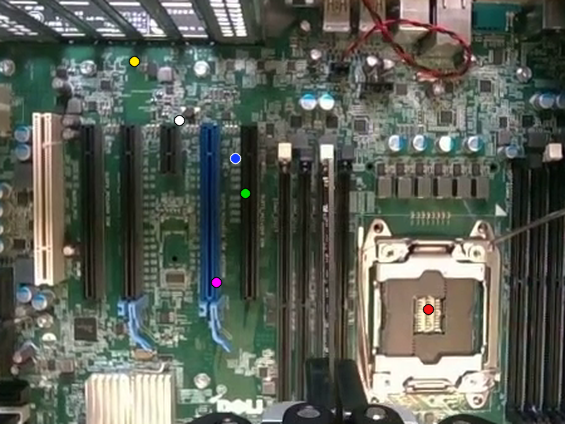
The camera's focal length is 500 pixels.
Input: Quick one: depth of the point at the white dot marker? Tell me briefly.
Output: About 25.8 centimeters.
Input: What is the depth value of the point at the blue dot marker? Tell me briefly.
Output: About 25.9 centimeters from the camera.
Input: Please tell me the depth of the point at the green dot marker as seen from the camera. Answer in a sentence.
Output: It's roughly 25.3 centimeters from the lens.
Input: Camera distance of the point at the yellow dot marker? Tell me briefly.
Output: About 25.5 centimeters.
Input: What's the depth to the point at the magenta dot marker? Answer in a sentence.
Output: Its depth is about 25.7 centimeters.
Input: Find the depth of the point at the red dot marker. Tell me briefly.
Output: About 26.5 centimeters from the camera.
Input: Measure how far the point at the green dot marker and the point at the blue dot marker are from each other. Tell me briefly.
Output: Estimated: 2.0 centimeters.
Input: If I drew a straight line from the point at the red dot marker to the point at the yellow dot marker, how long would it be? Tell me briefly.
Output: Close to 20.3 centimeters.
